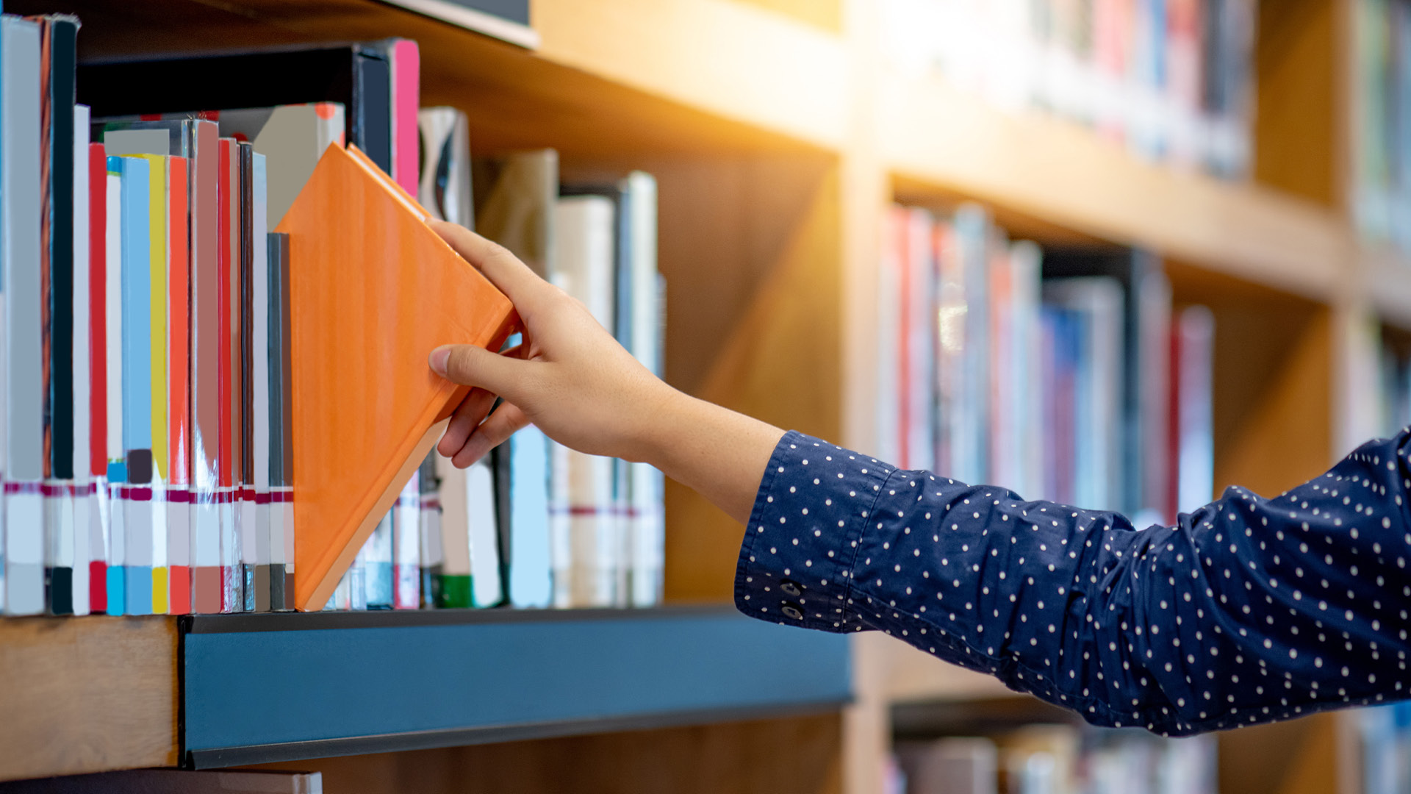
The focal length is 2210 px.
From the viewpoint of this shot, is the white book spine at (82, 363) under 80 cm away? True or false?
false
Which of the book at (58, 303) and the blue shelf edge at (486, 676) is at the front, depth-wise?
the book
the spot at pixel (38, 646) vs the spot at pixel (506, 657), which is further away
the spot at pixel (506, 657)
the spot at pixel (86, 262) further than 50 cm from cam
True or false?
true
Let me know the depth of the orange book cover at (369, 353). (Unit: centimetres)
approximately 118.3 cm
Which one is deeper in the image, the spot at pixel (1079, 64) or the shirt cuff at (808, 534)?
the spot at pixel (1079, 64)
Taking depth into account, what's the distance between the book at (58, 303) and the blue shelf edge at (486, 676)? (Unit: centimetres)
approximately 33.0 cm
